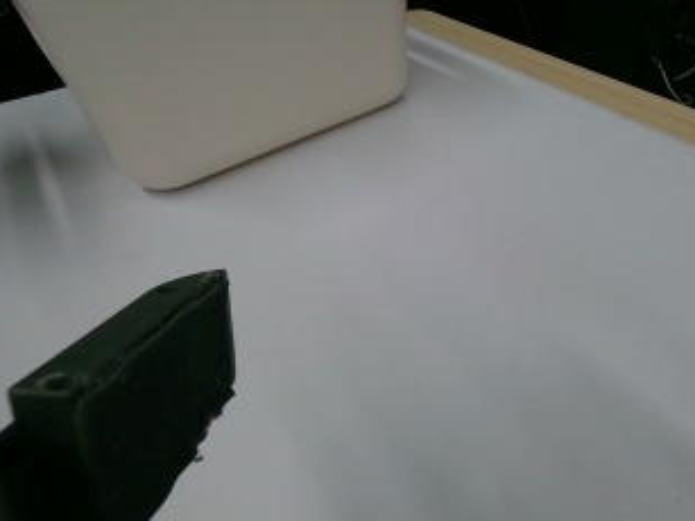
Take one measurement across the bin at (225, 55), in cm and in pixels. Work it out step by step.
Real span ≈ 24.0 cm
Opposite edges: (64, 83), (404, 83)
Span in the image = 404 - 64 = 340 px
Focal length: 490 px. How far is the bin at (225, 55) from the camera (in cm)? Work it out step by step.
Depth = focal length · real span / span in the image = 490 · 24.0 / 340 = 34.6 cm
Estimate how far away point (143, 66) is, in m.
0.291
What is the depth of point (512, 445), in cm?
20.9
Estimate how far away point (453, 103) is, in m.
0.436
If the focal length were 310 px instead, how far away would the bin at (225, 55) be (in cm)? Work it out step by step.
Depth = focal length · real span / span in the image = 310 · 24.0 / 340 = 21.9 cm
